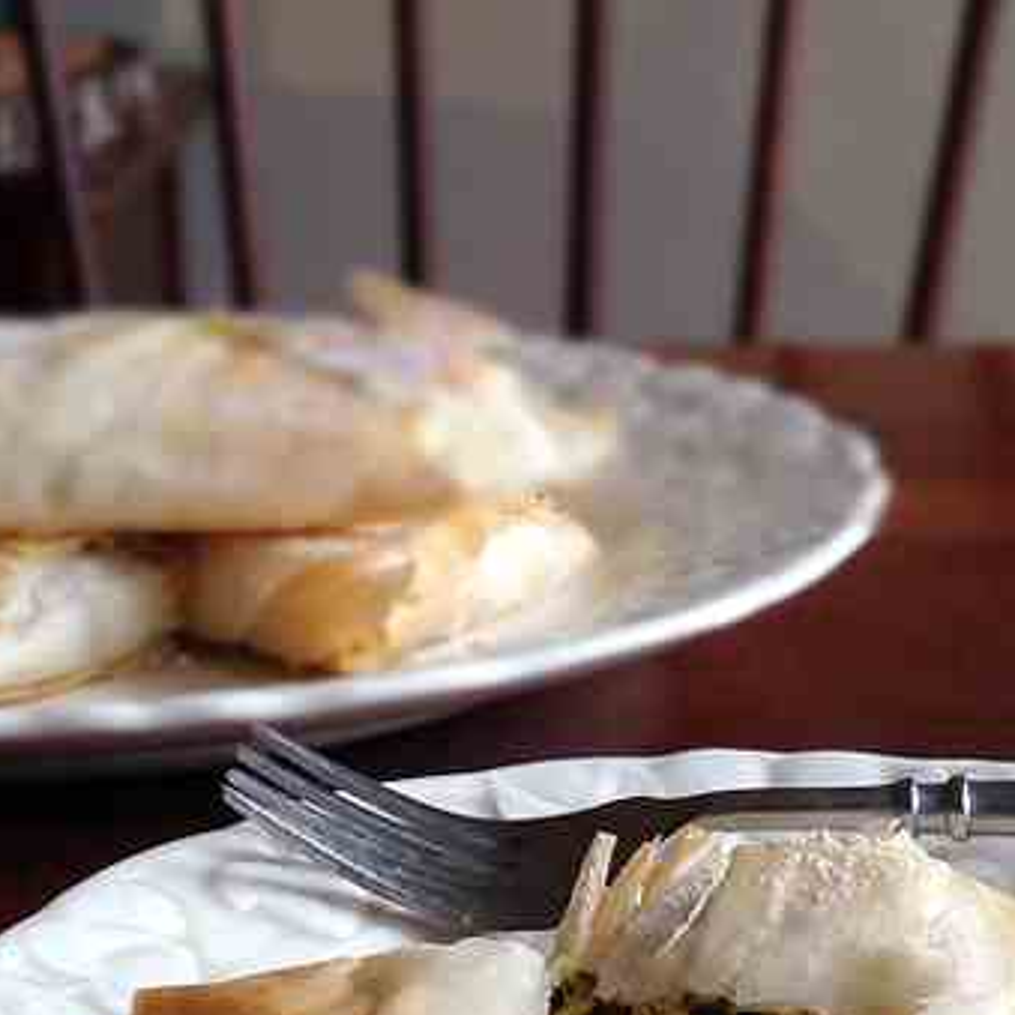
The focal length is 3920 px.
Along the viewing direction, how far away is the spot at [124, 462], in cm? 68.3 centimetres from the camera.
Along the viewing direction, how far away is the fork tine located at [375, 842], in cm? 52.4 centimetres from the camera.
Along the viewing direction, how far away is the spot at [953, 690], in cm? 66.1 centimetres from the camera.
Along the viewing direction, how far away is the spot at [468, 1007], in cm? 46.3 centimetres from the camera.
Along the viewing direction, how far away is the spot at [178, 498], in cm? 67.6 centimetres from the camera.
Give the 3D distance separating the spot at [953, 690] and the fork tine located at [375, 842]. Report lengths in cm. Best guess: 16.6 centimetres.
